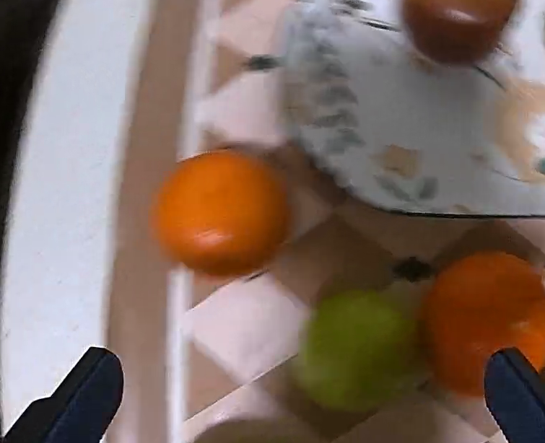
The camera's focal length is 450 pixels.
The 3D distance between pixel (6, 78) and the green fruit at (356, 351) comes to 12.4 in.
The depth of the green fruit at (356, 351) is 6.3 in.
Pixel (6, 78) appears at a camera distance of 11.3 in.
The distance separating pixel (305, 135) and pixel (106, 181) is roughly 4.9 in.
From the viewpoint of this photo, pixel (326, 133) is 8.5 in away.
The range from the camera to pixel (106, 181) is 10.0 in.
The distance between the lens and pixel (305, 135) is 8.2 in.
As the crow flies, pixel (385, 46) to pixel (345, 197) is 3.6 in.
